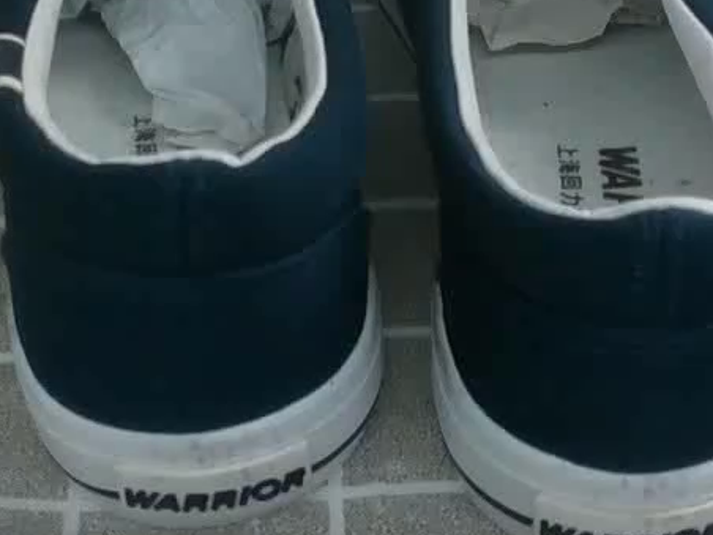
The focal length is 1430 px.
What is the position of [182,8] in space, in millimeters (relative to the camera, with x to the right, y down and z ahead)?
(-38, -56, 308)

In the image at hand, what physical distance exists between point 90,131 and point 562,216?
0.120 m

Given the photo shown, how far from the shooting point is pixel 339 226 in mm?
240

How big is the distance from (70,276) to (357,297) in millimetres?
53

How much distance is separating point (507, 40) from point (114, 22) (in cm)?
8.7

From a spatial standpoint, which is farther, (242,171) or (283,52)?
(283,52)

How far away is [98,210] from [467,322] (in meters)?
0.065

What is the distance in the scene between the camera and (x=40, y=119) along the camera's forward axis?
0.760 ft

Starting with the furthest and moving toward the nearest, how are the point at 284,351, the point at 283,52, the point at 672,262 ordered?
the point at 283,52, the point at 284,351, the point at 672,262

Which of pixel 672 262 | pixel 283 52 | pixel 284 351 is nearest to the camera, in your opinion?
pixel 672 262

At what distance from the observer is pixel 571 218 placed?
210 millimetres

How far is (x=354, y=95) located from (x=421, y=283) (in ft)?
0.216

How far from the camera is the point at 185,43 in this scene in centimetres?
30.5

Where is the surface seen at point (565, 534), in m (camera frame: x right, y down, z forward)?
(0.036, 0.046, 0.248)

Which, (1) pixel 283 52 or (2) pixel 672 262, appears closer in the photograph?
(2) pixel 672 262

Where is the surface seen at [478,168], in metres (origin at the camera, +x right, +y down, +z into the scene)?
(0.019, -0.016, 0.226)

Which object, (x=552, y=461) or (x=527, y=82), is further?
(x=527, y=82)

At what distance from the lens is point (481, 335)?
238 mm

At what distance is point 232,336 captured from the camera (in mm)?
234

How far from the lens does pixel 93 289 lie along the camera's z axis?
0.232 m

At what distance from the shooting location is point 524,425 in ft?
0.774

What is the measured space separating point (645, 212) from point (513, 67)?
117 millimetres

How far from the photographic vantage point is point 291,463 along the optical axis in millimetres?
255
